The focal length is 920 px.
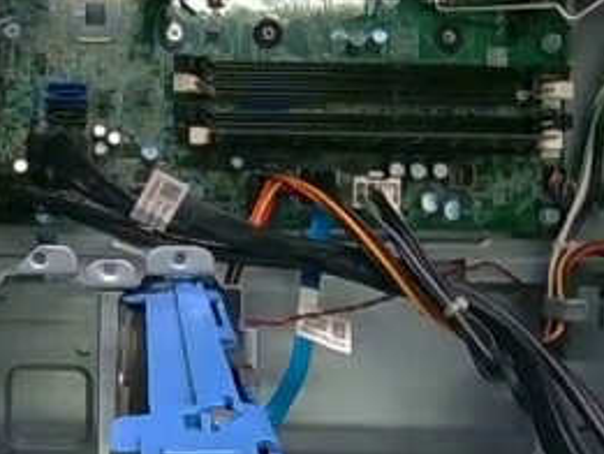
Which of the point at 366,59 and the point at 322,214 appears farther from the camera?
the point at 366,59

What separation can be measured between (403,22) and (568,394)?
0.164 m

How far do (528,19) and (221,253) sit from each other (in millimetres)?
173

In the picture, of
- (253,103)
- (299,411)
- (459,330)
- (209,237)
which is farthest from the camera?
(299,411)

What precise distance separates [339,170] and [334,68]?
0.136 feet

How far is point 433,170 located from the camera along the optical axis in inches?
15.45

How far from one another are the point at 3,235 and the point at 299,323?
13.1cm

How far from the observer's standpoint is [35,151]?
33.2cm

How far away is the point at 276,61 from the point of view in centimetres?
38.0

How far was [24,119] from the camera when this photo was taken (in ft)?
1.189

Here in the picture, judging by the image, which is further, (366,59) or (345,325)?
(366,59)

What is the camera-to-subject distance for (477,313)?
1.118ft

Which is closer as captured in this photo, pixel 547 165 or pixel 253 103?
pixel 253 103

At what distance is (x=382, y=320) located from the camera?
1.341 feet

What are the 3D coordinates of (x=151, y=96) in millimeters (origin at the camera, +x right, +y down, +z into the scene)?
(-62, -53, 374)

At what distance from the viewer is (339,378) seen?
15.91 inches

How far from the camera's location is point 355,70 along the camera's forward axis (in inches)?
15.14

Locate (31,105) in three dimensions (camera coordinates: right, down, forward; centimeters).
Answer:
(-10.9, -5.0, 36.4)

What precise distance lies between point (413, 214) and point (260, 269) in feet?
0.269

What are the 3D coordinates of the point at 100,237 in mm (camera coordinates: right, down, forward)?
(-82, 4, 370)

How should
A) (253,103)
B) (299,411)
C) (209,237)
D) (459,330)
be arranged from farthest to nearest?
1. (299,411)
2. (253,103)
3. (459,330)
4. (209,237)

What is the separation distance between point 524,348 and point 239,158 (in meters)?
0.128

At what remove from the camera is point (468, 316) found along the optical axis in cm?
33.7
